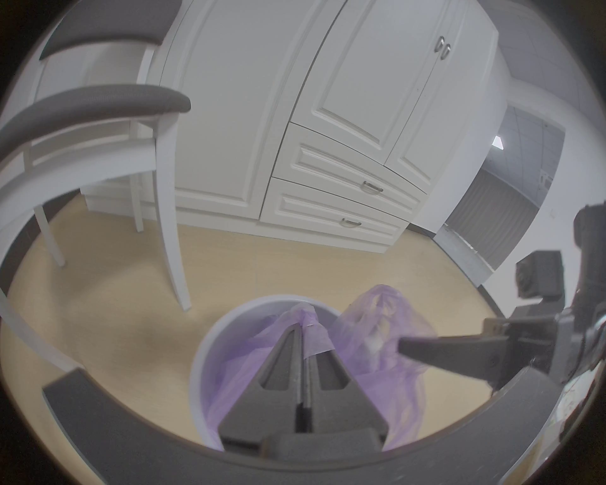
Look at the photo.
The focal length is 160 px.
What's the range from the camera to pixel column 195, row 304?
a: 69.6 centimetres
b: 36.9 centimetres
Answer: b
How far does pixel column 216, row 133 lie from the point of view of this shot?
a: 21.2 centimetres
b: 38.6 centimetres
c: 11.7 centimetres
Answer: b
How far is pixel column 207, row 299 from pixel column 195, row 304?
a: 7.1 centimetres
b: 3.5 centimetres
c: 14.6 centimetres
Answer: b
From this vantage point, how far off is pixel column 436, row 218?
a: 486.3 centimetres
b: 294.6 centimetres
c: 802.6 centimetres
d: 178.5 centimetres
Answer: d
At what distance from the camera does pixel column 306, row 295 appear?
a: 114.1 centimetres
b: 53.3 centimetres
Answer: b
